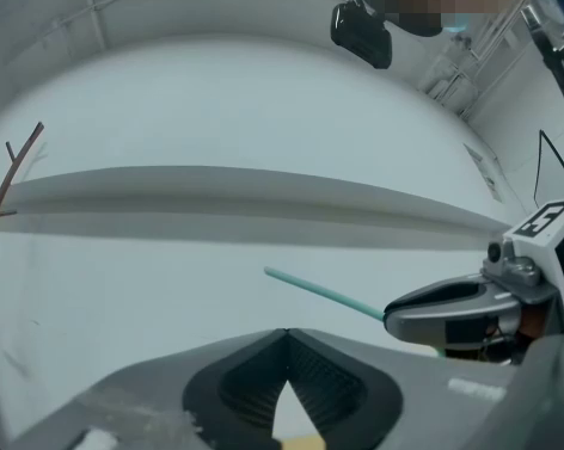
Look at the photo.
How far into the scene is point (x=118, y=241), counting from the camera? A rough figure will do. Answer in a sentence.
That's 0.46 metres.
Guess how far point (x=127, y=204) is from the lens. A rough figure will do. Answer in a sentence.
That's 0.52 metres.
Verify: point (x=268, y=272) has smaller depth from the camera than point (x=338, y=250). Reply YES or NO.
YES
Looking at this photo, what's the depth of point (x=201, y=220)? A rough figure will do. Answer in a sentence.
I'd say 0.55 metres.
